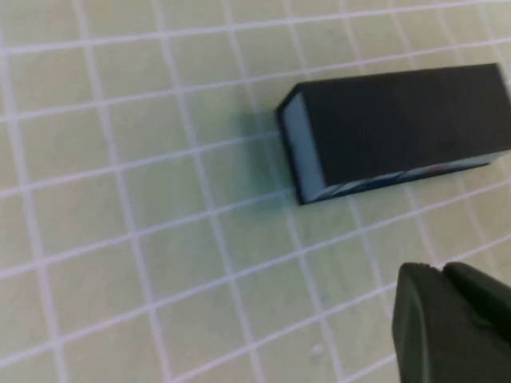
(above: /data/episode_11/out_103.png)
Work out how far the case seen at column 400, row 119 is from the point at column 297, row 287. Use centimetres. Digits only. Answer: 12.3
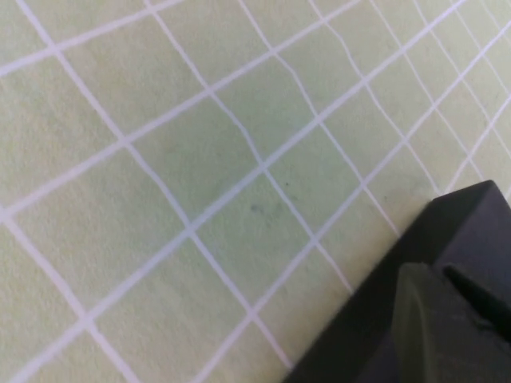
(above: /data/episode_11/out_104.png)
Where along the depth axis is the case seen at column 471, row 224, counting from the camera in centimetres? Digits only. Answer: 21.3
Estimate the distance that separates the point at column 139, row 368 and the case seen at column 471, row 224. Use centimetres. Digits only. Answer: 15.1
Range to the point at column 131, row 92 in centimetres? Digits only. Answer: 17.8
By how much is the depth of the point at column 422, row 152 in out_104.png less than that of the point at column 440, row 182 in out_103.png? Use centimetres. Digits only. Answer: 6.9
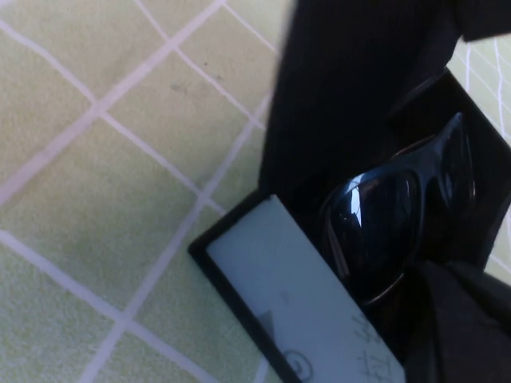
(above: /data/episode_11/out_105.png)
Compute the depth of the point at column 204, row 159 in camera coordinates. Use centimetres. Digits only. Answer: 15.3
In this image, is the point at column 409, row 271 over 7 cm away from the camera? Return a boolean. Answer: true
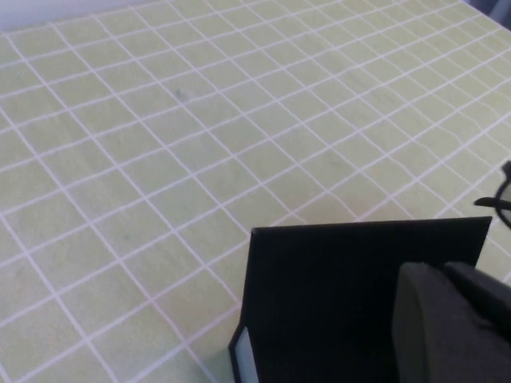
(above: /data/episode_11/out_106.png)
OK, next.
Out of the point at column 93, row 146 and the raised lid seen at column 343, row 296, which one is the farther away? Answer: point at column 93, row 146
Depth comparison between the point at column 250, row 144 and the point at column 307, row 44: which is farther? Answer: point at column 307, row 44
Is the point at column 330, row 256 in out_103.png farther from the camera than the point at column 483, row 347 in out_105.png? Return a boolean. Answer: true
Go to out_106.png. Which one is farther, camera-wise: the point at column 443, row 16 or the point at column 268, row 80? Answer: point at column 443, row 16
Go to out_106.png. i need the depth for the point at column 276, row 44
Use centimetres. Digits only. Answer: 59.7
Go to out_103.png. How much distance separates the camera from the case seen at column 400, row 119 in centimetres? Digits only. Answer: 30.4
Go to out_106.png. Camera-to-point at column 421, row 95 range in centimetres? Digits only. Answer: 58.1
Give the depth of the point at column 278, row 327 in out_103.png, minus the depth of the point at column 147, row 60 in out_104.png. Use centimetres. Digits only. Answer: 9.7
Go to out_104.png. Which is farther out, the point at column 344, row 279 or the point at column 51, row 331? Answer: point at column 344, row 279
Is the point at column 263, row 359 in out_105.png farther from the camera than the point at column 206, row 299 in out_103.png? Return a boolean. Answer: false
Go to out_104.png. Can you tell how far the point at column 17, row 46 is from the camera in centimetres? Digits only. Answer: 16.1
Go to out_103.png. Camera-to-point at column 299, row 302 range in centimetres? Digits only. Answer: 29.3
